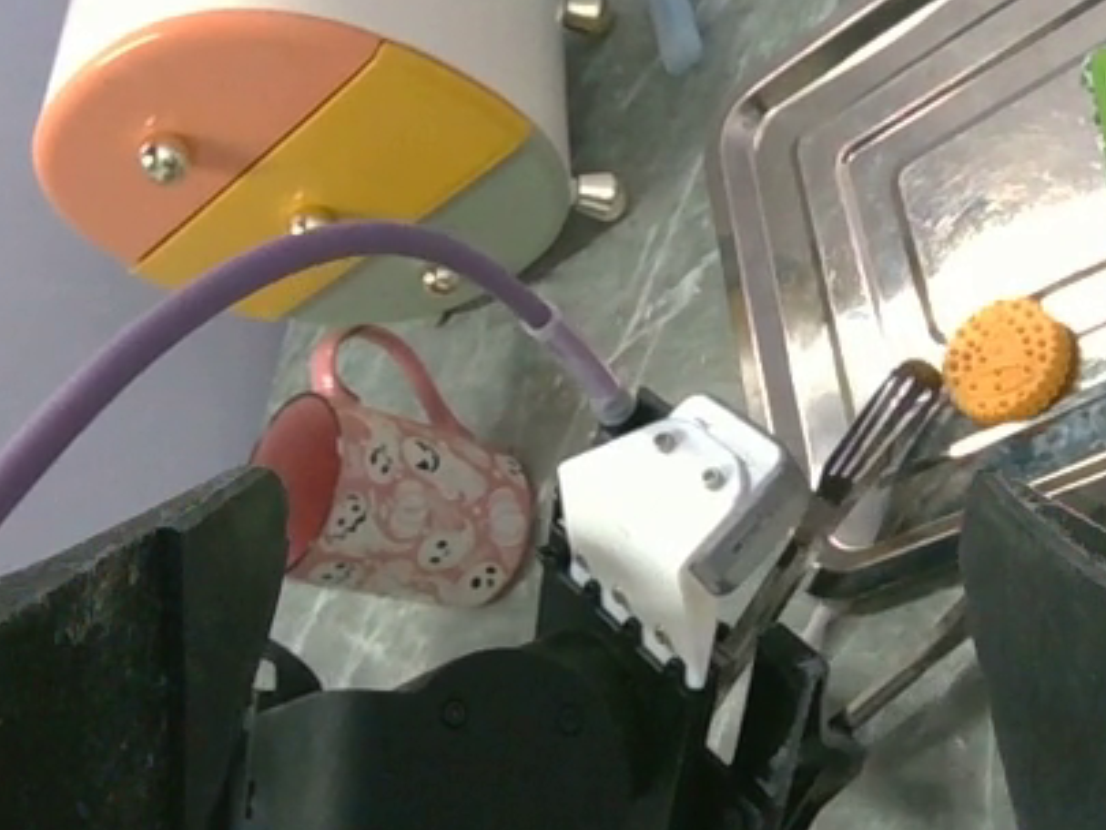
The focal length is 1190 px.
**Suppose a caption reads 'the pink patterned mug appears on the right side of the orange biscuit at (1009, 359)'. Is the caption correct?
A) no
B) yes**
A)

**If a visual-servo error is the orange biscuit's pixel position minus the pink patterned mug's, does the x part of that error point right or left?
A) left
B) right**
B)

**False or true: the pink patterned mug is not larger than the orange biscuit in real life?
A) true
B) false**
B)

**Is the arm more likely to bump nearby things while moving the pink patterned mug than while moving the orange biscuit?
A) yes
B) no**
A)

